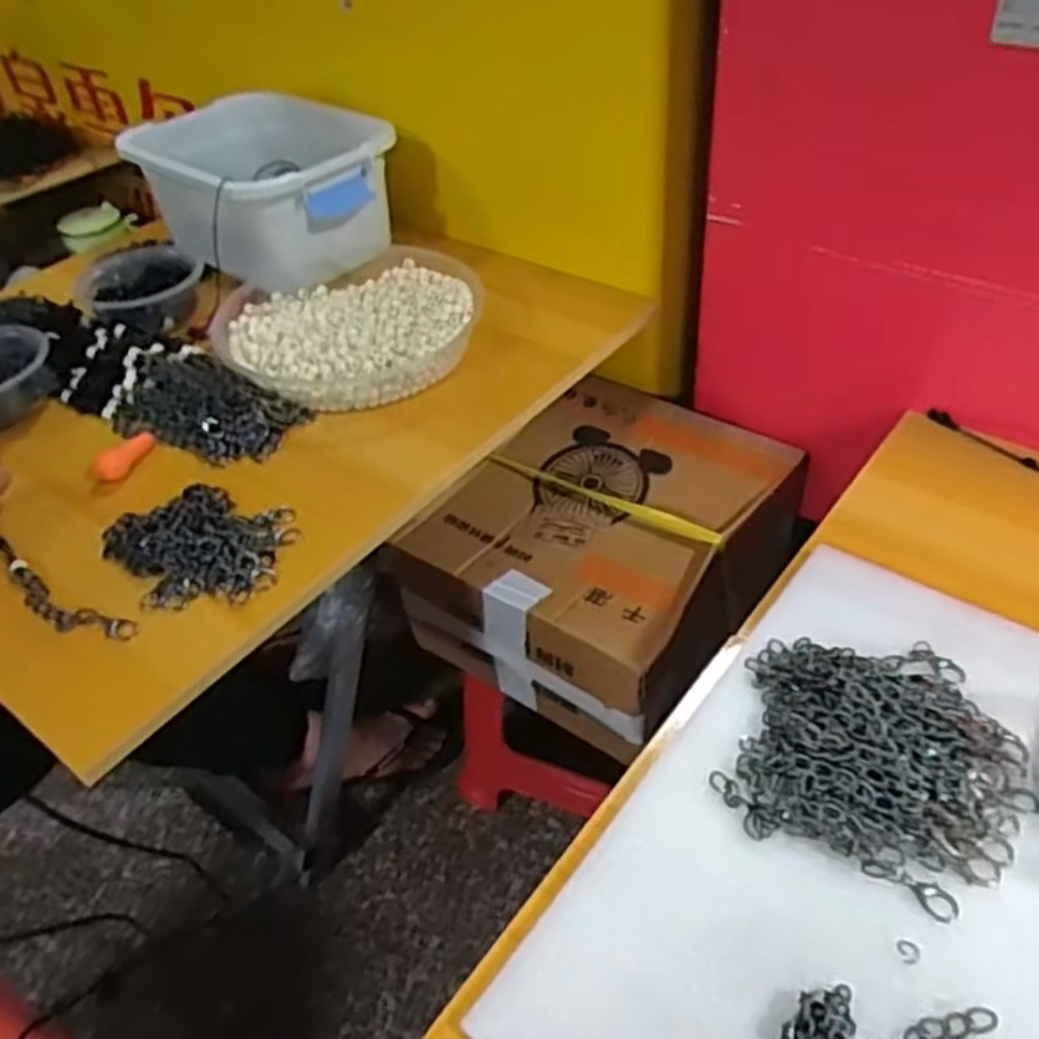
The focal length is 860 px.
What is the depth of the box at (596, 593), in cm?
84.6
